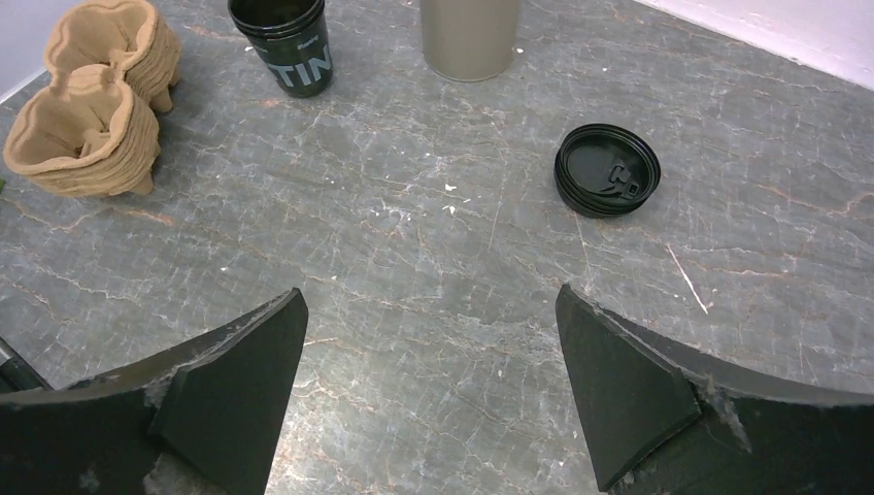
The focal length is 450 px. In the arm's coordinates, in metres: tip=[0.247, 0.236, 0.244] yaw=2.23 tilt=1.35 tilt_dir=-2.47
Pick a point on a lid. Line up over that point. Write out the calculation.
Lid: pixel (608, 169)
Spot straight below the gripper: (444, 397)
Gap right in the image ≈ 0.157 m
Gap up in the image ≈ 0.199 m
Image right, in the arm's axes = (cos(yaw), sin(yaw)) = (cos(2.23), sin(2.23)) = (-0.612, 0.790)
Image up, in the arm's axes = (-sin(yaw), cos(yaw)) = (-0.790, -0.612)
Move = gap right × image right + gap up × image up = 0.157 × (-0.612, 0.790) + 0.199 × (-0.790, -0.612) = (-0.253, 0.002) m
Target = tip + move = (0.247, 0.236) + (-0.253, 0.002) = (-0.006, 0.238) m
Length of the move = √((-0.253)² + 0.002²) = 0.253 m
Lined up already (within 0.02 m)? 0.253 ≥ 0.02, so no
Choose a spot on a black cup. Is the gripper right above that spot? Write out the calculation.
Black cup: pixel (283, 28)
Spot straight below the gripper: (444, 397)
Gap right in the image ≈ -0.142 m
Gap up in the image ≈ 0.313 m
Image right, in the arm's axes = (cos(yaw), sin(yaw)) = (cos(2.23), sin(2.23)) = (-0.612, 0.790)
Image up, in the arm's axes = (-sin(yaw), cos(yaw)) = (-0.790, -0.612)
Move = gap right × image right + gap up × image up = -0.142 × (-0.612, 0.790) + 0.313 × (-0.790, -0.612) = (-0.160, -0.304) m
Target = tip + move = (0.247, 0.236) + (-0.160, -0.304) = (0.087, -0.068) m
Length of the move = √((-0.160)² + (-0.304)²) = 0.344 m
Lined up (within 0.02 m)? 0.344 ≥ 0.02, so no
